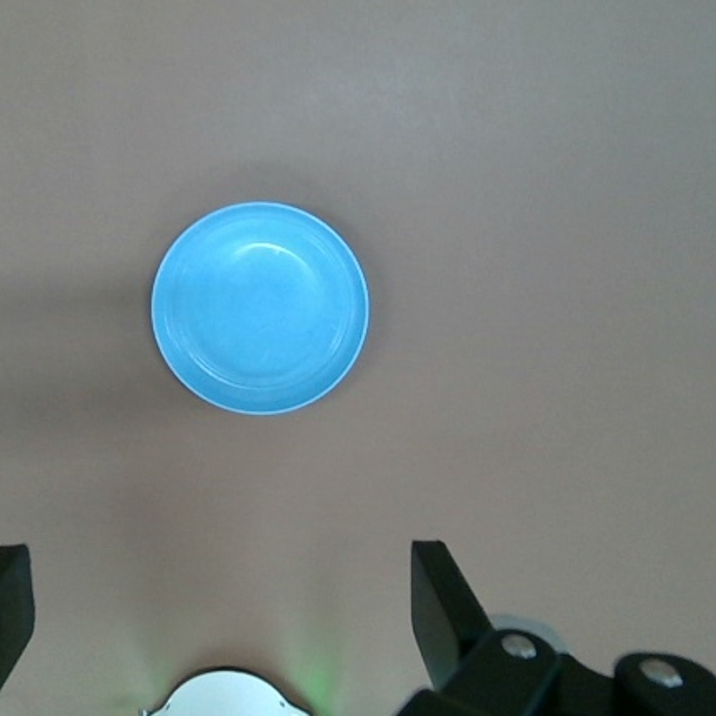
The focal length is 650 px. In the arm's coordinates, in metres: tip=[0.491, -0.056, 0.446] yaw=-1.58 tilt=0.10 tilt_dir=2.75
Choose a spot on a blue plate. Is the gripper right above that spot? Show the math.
Blue plate: pixel (262, 307)
Going straight down, the gripper lands at: (265, 282)
Offset right in the picture ≈ -0.003 m
Offset up in the picture ≈ -0.023 m
Picture right, in the arm's axes = (cos(yaw), sin(yaw)) = (cos(-1.58), sin(-1.58)) = (-0.009, -1.000)
Picture up, in the arm's axes = (-sin(yaw), cos(yaw)) = (1.000, -0.009)
Move = offset right · picture right + offset up · picture up = -0.003 · (-0.009, -1.000) + (-0.023) · (1.000, -0.009) = (-0.023, 0.003) m
Target = tip + move = (0.491, -0.056) + (-0.023, 0.003) = (0.468, -0.053) m
Distance to move = √((-0.023)² + 0.003²) = 0.023 m
Lined up (within 0.02 m)? 0.023 ≥ 0.02, so no
